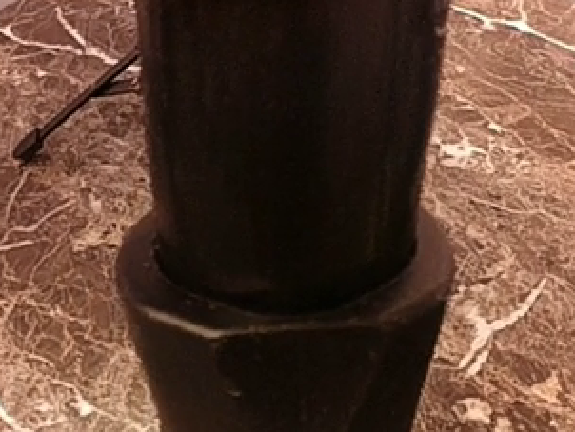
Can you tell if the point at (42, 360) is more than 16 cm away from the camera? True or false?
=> True
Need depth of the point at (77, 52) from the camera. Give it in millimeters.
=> 454 mm
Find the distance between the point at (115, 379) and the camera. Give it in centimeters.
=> 27.5 cm
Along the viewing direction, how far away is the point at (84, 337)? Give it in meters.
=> 0.290 m
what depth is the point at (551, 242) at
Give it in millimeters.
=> 318 mm
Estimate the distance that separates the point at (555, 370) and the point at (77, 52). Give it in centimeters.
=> 38.0 cm
